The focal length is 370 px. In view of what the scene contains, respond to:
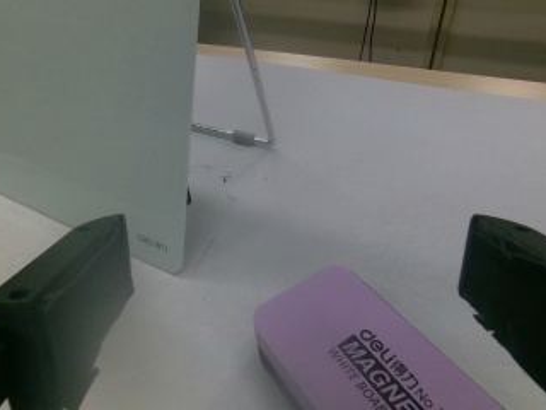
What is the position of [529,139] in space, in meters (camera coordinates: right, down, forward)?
(0.201, -0.051, 0.295)

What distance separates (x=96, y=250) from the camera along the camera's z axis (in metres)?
0.08

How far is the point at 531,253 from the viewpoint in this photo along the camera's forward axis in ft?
0.24

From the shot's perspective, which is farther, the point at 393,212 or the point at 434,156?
the point at 434,156

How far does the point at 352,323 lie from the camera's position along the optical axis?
0.476ft

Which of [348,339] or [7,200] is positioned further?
[7,200]

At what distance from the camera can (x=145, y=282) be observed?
0.20m

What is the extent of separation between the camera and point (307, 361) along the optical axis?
134mm

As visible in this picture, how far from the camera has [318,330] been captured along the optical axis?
0.471 ft

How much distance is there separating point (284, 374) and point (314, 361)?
0.043 ft

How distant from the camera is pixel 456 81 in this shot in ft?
1.44

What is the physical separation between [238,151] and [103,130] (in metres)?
0.12

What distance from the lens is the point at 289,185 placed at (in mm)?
262

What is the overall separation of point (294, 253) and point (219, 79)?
29.4cm

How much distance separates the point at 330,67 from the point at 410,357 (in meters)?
0.43

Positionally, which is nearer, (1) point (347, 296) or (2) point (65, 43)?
(1) point (347, 296)

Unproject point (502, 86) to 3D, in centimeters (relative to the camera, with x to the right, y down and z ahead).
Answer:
(26.4, -13.7, 43.4)

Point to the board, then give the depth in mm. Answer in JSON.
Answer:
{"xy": [75, 110], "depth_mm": 205}

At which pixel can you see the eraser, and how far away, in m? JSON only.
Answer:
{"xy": [364, 359], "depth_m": 0.134}
